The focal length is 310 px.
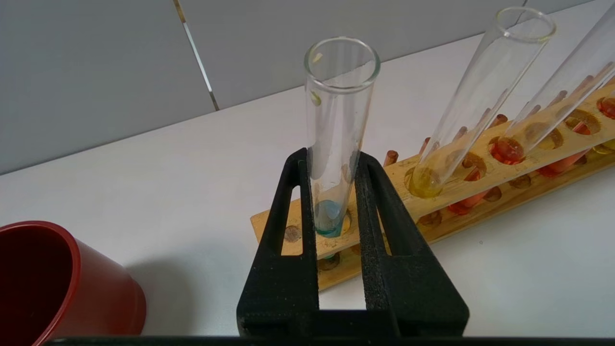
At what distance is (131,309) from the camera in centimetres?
21.0

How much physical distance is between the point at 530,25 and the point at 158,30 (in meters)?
0.264

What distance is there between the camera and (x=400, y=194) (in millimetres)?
181

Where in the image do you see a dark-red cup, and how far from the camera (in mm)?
(57, 283), 221 mm

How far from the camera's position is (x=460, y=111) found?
5.09 inches

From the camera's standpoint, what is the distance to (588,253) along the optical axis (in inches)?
9.48

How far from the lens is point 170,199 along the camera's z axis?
29.2cm

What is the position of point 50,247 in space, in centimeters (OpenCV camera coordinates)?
(-16.1, 4.9, 19.5)

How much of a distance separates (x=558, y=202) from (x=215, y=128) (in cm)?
33.6

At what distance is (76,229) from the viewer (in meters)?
0.278

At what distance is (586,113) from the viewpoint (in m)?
0.206

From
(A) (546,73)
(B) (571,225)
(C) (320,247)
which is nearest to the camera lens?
(C) (320,247)

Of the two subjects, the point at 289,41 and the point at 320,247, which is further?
the point at 289,41

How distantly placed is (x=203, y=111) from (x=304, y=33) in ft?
0.457

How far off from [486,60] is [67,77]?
31.3 cm

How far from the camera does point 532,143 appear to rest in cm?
17.8

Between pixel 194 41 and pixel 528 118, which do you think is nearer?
pixel 528 118

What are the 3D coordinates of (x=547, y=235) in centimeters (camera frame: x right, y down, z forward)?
(19.8, 5.3, 25.1)
